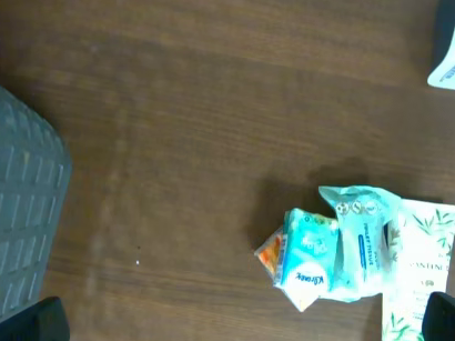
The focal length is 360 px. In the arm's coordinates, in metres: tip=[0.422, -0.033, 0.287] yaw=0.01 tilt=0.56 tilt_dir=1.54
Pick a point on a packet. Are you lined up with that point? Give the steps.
Packet: at (364, 204)
Going straight down, the gripper lands at: (240, 247)
Error right in the image ≈ 0.121 m
Error up in the image ≈ 0.045 m
Image right, in the arm's axes = (cos(yaw), sin(yaw)) = (cos(0.01), sin(0.01)) = (1.000, 0.010)
Image up, in the arm's axes = (-sin(yaw), cos(yaw)) = (-0.010, 1.000)
Move = error right × image right + error up × image up = 0.121 × (1.000, 0.010) + 0.045 × (-0.010, 1.000) = (0.121, 0.046) m
New position = tip + move = (0.422, -0.033) + (0.121, 0.046) = (0.543, 0.013) m
Length of the move = √(0.121² + 0.046²) = 0.129 m
Lined up (within 0.02 m)? 0.129 ≥ 0.02, so no
